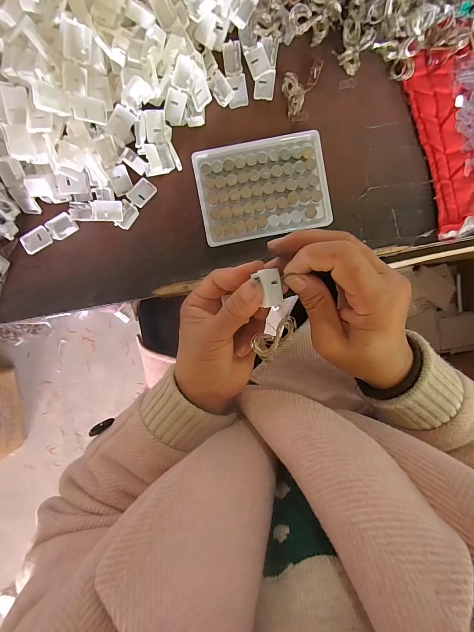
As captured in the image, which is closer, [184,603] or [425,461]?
[184,603]

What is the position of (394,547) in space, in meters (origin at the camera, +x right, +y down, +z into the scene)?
(0.076, 0.112, 0.149)

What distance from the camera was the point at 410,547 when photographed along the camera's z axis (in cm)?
14.8

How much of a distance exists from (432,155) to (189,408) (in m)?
0.347

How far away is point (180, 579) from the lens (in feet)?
0.564

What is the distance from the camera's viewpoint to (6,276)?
329 mm

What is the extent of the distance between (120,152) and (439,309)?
979 millimetres

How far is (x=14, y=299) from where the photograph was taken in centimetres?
33.0

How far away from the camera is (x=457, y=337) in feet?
3.304

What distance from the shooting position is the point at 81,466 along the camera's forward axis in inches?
11.67

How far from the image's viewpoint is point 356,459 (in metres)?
0.192

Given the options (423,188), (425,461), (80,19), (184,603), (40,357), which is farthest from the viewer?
(40,357)

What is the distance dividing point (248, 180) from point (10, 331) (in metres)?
1.015

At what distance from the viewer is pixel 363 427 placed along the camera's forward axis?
9.41 inches

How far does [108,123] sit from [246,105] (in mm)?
137

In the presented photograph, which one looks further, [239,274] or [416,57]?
[416,57]

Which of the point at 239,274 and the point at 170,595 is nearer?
the point at 170,595

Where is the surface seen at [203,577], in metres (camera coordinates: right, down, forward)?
(-0.018, 0.142, 0.168)

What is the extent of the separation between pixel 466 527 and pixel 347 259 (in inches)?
6.55

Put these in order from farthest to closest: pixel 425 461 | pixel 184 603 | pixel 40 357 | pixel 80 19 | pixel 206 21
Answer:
pixel 40 357
pixel 206 21
pixel 80 19
pixel 425 461
pixel 184 603

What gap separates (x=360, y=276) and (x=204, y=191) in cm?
19.8

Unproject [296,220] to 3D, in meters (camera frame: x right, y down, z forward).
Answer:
(0.062, -0.099, 0.320)

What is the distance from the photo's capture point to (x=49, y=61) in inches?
9.99
